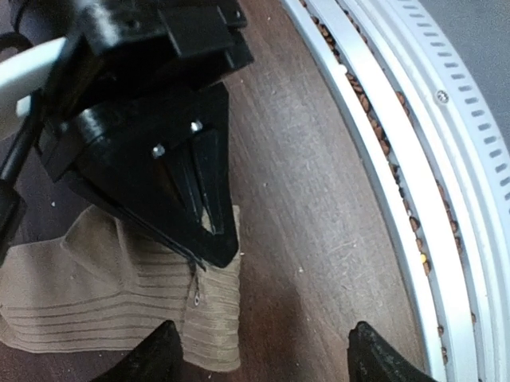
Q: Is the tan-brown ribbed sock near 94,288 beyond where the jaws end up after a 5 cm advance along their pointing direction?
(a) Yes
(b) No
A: (b) No
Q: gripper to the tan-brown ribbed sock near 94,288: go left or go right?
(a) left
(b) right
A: (a) left
